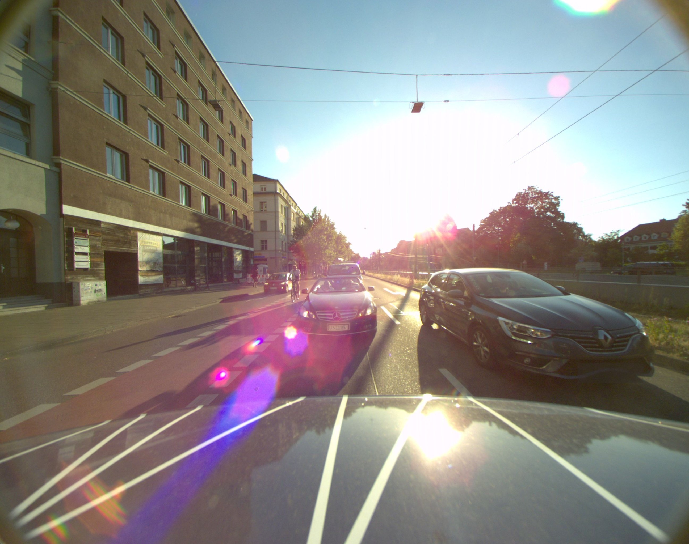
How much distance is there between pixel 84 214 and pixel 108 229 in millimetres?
1146

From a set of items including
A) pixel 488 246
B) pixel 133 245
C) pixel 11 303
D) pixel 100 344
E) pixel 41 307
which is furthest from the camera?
pixel 488 246

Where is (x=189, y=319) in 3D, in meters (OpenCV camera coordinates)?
(-5.96, 1.70, 9.21)

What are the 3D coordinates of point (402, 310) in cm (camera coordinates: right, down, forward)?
(217, 136, 918)

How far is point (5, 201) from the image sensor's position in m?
8.65

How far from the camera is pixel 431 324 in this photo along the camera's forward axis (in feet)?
18.3

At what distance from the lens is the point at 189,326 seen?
7979 mm

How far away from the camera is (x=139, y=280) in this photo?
13926 mm

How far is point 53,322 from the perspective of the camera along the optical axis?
8154mm

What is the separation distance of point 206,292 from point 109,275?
5.35 m

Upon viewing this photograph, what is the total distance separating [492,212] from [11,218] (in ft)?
251

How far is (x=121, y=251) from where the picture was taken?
1283cm

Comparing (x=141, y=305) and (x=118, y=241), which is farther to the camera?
(x=118, y=241)

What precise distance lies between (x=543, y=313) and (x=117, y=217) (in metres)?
17.7

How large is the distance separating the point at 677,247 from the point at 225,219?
81.6 m

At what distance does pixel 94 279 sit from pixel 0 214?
360 cm

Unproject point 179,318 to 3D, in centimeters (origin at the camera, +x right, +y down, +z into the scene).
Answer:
(-647, 170, 939)

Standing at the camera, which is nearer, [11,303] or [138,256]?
[11,303]

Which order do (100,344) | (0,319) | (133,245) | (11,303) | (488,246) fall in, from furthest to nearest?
(488,246) → (133,245) → (11,303) → (0,319) → (100,344)

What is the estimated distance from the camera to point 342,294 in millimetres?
7307

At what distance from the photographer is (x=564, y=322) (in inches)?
121

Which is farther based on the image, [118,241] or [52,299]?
[118,241]

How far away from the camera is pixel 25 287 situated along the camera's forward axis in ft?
31.8
